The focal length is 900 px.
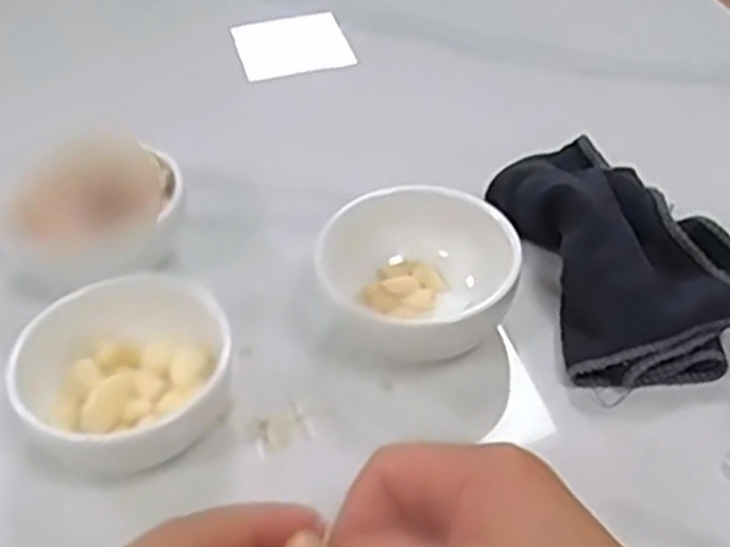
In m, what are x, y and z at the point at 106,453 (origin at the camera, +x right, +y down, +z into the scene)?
(-0.107, 0.075, 0.382)

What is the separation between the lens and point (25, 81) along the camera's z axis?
2.031 ft

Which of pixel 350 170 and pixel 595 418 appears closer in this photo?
pixel 595 418

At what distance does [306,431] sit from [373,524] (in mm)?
117

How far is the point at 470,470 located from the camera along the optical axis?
0.277 metres

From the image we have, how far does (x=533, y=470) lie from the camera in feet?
0.934

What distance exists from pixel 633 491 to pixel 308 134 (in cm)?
37.3

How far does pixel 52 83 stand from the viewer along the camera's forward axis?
62.4 centimetres

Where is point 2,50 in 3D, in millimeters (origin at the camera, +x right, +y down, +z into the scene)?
(-250, -154, 637)

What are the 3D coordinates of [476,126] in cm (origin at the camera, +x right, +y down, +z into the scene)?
(8.2, -10.7, 65.4)

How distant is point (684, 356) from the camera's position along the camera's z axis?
15.95 inches

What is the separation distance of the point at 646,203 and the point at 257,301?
206 mm

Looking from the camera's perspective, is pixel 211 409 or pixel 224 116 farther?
pixel 224 116

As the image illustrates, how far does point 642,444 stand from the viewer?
39.8 cm

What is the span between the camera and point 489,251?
447 millimetres

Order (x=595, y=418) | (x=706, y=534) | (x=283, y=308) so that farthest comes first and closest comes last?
(x=283, y=308) > (x=595, y=418) > (x=706, y=534)

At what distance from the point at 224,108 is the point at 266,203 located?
0.507 ft

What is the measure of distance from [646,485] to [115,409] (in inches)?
9.33

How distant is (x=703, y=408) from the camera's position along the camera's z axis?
407 mm

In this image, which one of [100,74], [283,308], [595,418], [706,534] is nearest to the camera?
[706,534]

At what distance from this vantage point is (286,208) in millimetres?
519

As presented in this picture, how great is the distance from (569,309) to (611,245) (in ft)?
0.121

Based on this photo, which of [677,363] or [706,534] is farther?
[677,363]
